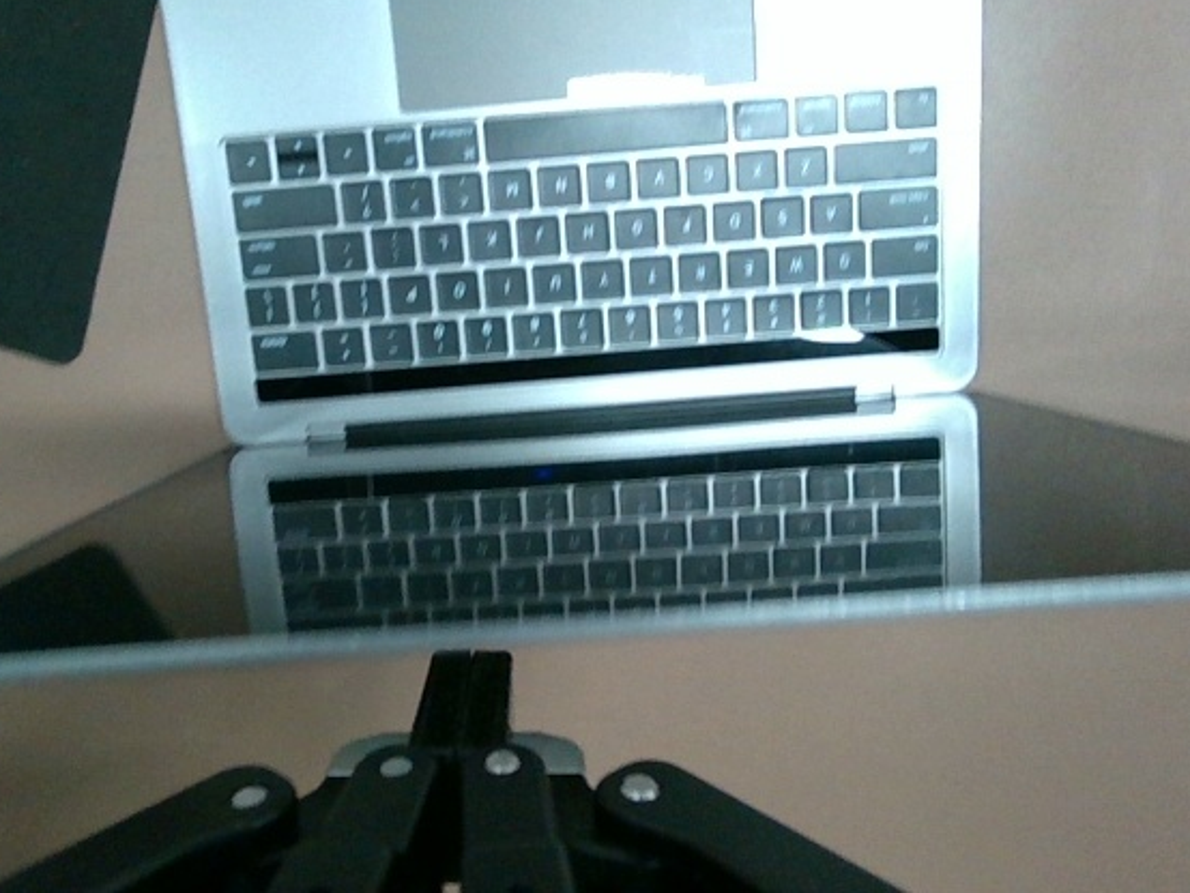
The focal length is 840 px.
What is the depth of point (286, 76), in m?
0.311
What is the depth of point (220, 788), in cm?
10.9
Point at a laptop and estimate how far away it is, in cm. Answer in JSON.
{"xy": [568, 147], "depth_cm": 31.5}
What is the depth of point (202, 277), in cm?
33.0
